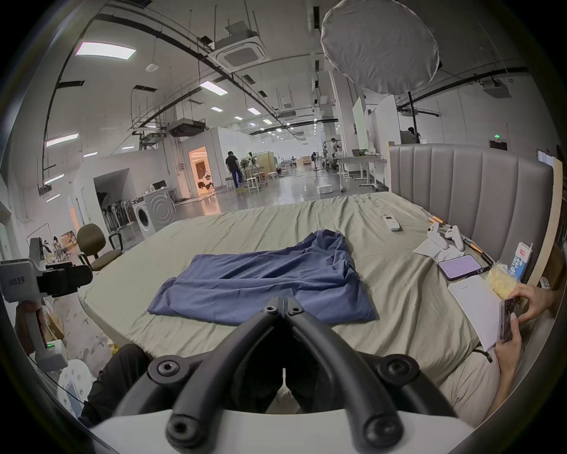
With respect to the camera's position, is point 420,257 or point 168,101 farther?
point 168,101

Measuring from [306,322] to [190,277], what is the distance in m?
0.575

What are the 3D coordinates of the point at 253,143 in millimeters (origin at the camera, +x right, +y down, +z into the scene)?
(-1377, -3833, 7041)

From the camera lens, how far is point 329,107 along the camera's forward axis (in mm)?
6036

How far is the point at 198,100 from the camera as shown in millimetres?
5378

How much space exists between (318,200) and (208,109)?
26.230 ft

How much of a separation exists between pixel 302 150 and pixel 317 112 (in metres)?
2.023

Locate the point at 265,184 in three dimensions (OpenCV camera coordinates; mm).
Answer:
(-665, -1547, 5909)

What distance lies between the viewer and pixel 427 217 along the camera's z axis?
0.607 meters

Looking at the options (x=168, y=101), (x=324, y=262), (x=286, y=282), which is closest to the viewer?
(x=286, y=282)

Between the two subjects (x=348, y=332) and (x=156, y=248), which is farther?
(x=156, y=248)

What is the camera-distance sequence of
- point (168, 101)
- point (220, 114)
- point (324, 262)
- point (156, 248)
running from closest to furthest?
1. point (324, 262)
2. point (156, 248)
3. point (168, 101)
4. point (220, 114)

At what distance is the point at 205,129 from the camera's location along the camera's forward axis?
20.830ft

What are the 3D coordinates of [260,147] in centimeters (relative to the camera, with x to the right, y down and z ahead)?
(-108.2, -365.2, 705.6)

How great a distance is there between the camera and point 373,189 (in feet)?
10.429

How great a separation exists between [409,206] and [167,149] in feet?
28.917

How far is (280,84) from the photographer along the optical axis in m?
5.694

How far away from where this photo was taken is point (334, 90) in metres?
4.571

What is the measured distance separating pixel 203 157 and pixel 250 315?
26.568 ft

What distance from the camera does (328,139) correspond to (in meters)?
6.586

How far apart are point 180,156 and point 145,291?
836.2 cm

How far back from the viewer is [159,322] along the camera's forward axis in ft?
1.081
